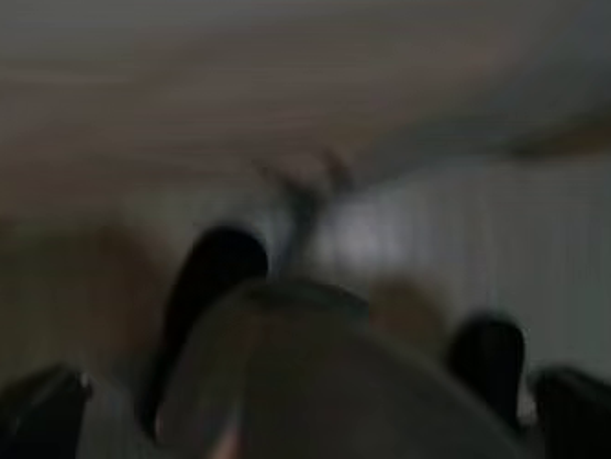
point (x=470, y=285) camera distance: 0.64 m
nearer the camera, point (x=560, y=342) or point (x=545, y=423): Point (x=545, y=423)
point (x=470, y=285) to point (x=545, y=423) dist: 0.55 m
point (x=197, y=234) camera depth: 0.61 m
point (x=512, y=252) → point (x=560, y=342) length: 0.09 m
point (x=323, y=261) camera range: 0.62 m
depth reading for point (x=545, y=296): 0.66 m
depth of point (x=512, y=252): 0.65 m
